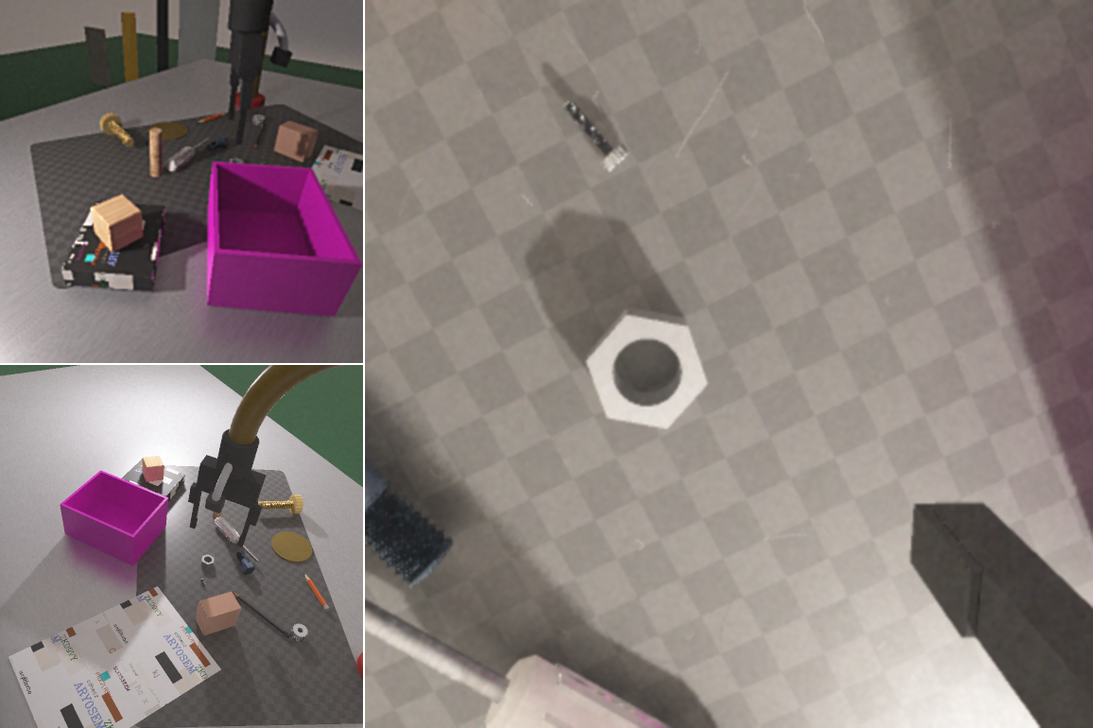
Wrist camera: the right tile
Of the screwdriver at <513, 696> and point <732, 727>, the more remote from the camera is point <732, 727>.
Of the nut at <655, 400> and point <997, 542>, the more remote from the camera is the nut at <655, 400>.
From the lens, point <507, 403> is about 7.7 inches away.
